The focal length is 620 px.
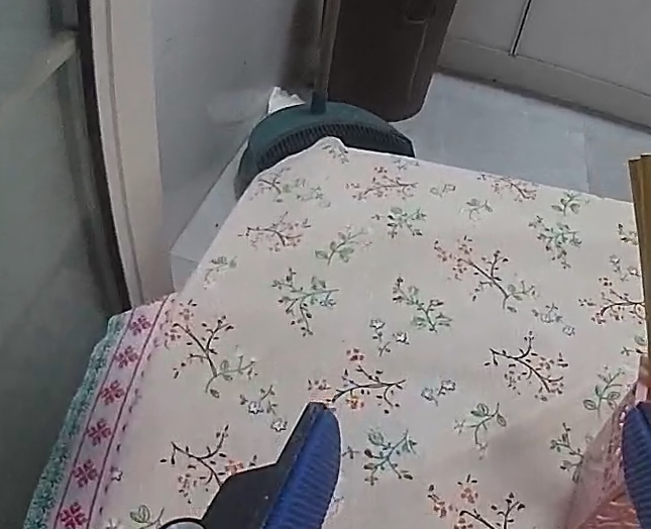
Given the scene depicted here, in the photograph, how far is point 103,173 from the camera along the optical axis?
1.256 feet

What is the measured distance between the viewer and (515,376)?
1.306 feet

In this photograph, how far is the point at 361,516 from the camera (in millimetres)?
331

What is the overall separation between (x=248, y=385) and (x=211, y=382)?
0.024m

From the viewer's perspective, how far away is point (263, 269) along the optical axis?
458 mm

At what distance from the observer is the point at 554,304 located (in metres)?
0.447

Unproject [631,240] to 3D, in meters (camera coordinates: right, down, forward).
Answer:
(0.268, -0.022, 0.502)

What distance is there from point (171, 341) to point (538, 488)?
25.3cm

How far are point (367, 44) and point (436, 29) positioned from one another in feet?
0.402

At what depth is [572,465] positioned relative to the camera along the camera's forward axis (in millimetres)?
358

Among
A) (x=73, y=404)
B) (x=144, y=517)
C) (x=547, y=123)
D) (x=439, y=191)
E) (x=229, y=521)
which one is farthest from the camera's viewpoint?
(x=547, y=123)

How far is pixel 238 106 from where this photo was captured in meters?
0.938

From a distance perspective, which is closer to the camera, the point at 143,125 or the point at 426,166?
the point at 143,125

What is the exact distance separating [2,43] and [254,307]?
242 mm

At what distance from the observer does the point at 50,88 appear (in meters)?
0.324

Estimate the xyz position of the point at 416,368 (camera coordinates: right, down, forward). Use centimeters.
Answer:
(5.9, 6.9, 40.7)

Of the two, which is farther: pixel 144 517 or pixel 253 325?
pixel 253 325

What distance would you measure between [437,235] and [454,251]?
0.020m

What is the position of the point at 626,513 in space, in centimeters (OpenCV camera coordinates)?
(15.0, 13.2, 27.7)

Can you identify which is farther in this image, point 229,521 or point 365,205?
point 365,205

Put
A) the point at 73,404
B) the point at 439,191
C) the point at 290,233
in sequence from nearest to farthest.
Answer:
the point at 73,404, the point at 290,233, the point at 439,191

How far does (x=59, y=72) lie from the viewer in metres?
0.324

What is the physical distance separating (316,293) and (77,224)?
17.7 centimetres
